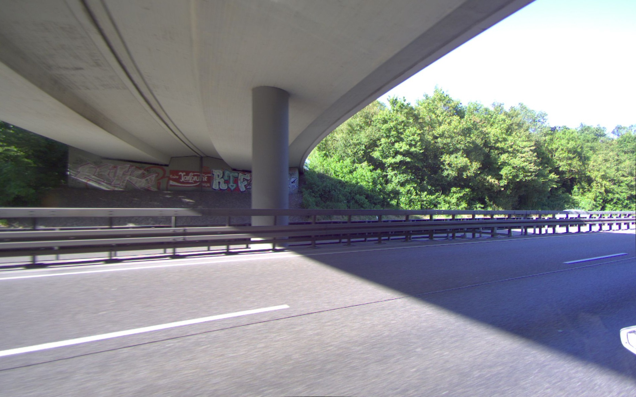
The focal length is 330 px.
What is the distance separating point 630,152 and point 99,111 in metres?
82.1

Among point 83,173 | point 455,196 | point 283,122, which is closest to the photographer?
point 283,122

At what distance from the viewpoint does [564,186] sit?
61.9m

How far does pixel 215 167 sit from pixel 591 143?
2992 inches

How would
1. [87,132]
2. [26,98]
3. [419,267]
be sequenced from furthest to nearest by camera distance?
[87,132]
[26,98]
[419,267]

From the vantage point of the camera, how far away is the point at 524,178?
149 feet

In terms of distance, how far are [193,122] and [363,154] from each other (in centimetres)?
2476

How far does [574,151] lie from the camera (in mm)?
54835

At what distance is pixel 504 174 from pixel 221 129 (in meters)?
36.1

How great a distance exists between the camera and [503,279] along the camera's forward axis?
6.38m

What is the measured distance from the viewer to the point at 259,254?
27.0 feet

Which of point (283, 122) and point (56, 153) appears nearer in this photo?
point (283, 122)

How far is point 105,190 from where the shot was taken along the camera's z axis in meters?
24.9

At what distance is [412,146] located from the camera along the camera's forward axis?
3539cm

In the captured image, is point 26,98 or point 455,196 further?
point 455,196

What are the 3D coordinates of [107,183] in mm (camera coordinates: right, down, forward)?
(-17034, -1331, 26051)

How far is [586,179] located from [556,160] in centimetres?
889

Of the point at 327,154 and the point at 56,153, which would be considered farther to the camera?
the point at 327,154

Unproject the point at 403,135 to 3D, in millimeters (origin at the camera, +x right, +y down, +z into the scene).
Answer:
(9404, -7056, 36678)

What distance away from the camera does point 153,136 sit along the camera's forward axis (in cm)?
2214

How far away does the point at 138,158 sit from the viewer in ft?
90.2

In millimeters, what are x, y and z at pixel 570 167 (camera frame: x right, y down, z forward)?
(42381, -5383, 55363)

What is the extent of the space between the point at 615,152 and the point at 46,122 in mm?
83933
